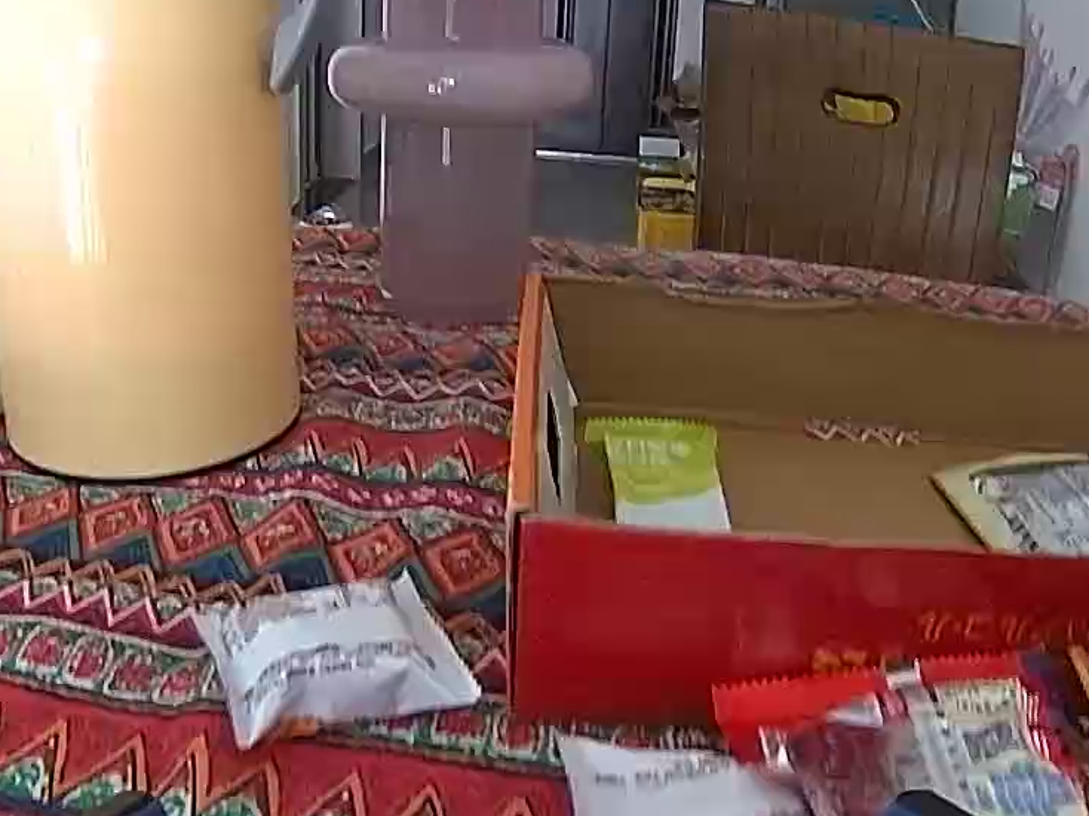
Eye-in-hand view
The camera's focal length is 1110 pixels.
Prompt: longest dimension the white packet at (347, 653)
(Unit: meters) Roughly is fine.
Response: 0.07 m

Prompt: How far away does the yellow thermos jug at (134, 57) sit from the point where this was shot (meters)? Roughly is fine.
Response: 0.37 m

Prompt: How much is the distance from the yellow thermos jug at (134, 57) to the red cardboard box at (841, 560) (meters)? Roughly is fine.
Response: 0.31 m

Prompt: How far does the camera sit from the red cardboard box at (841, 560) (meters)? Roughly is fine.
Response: 0.29 m

